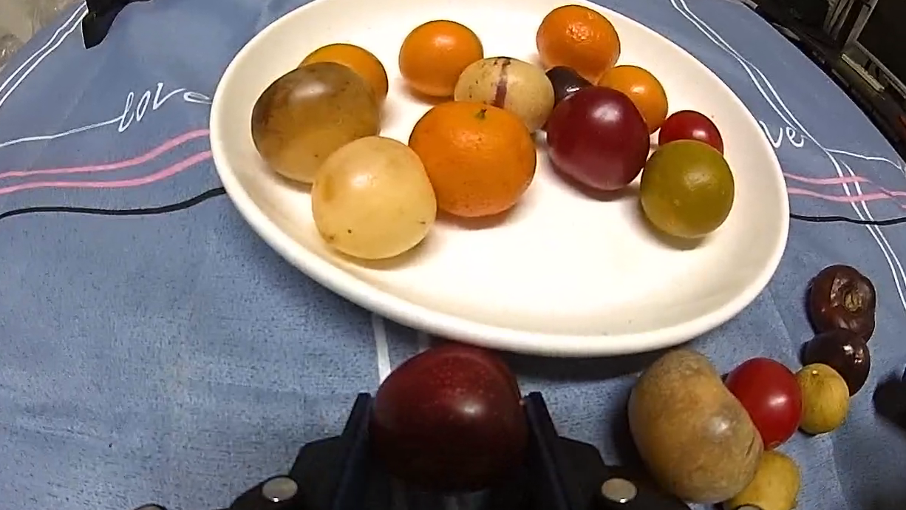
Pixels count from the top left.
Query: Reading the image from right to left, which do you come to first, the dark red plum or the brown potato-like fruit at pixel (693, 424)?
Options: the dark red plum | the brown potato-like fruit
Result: the brown potato-like fruit
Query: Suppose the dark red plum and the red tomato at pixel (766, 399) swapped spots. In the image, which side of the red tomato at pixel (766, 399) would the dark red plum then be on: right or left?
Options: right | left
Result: right
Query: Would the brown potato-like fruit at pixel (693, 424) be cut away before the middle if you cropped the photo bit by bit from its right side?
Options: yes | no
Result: yes
